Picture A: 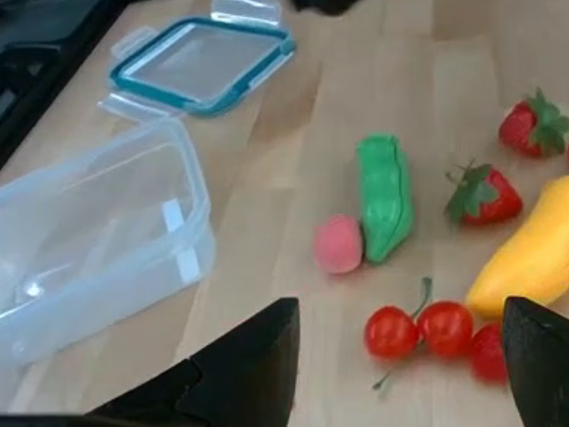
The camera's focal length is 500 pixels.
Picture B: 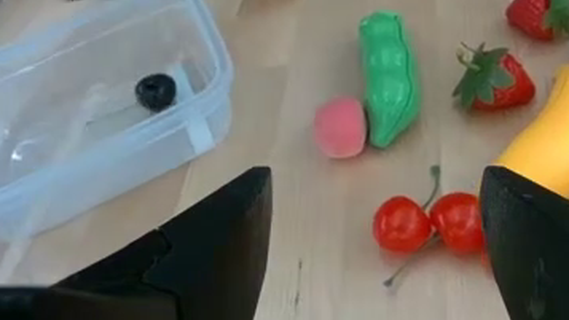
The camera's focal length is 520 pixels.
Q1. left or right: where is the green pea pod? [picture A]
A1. Right.

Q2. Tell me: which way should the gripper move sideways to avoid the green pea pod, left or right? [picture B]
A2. Left.

